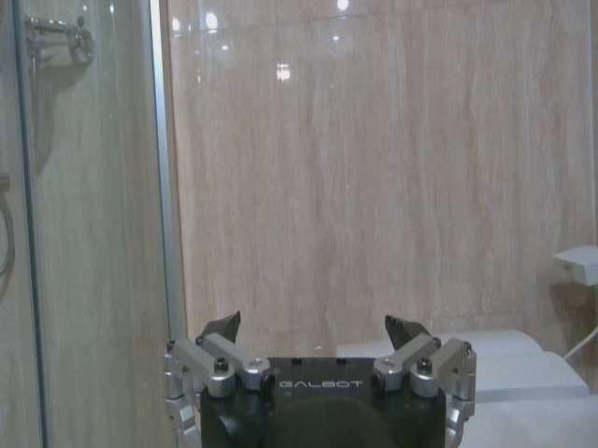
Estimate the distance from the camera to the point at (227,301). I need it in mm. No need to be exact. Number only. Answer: 800
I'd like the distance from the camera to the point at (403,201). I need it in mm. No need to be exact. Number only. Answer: 777
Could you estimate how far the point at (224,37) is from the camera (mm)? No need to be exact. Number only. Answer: 819
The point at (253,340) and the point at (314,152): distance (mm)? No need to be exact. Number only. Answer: 400
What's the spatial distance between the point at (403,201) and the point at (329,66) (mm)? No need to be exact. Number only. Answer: 323
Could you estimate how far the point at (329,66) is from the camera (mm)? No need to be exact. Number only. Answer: 788
